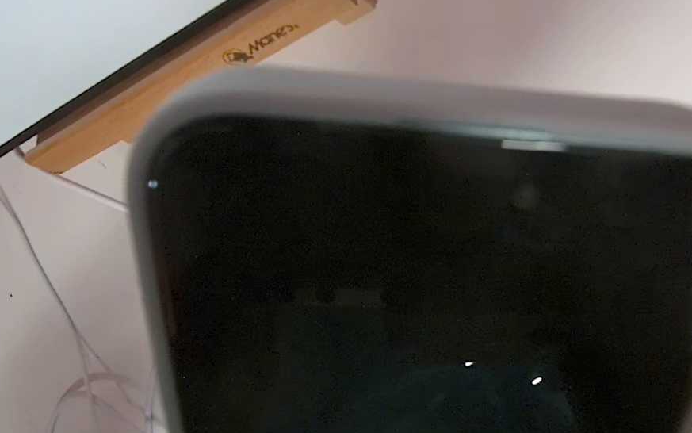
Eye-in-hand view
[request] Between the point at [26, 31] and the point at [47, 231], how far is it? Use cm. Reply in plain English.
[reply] The distance is about 18.6cm.
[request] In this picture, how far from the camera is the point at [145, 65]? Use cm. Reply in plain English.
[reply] Depth: 25.3cm.
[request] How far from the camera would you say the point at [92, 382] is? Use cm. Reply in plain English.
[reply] Looks like 39.2cm.
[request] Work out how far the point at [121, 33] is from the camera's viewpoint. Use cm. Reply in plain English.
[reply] Roughly 23.6cm.
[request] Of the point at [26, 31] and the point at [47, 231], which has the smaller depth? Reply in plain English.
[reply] It looks like the point at [26, 31] is nearer.
